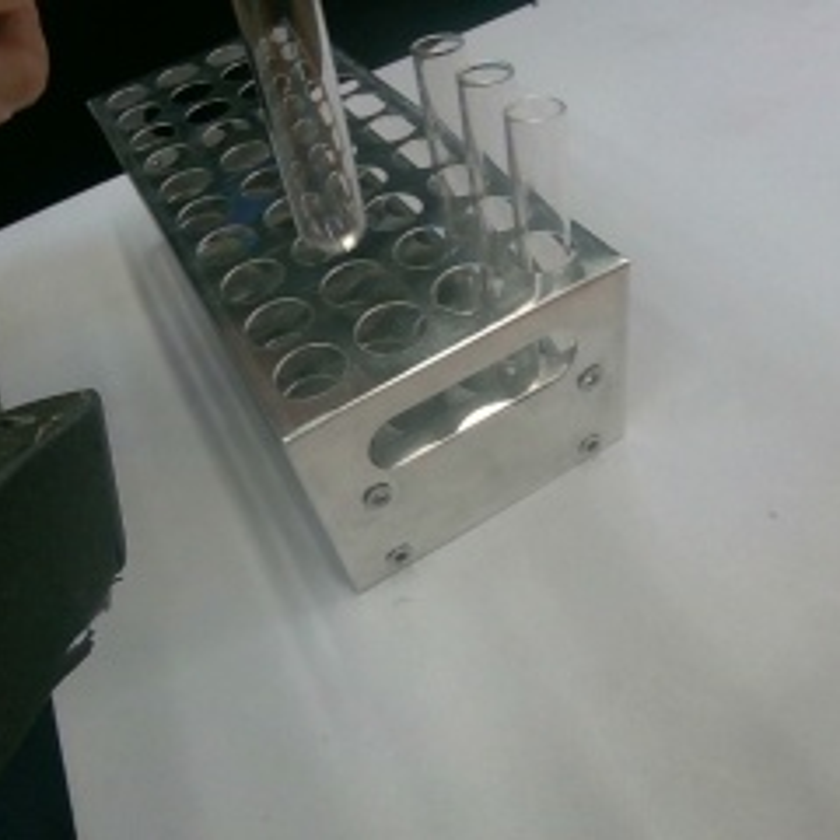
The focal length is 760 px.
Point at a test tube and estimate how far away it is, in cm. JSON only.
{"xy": [537, 113], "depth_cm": 18.4}
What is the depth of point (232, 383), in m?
0.306
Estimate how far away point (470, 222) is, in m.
0.218
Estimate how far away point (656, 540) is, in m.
0.226
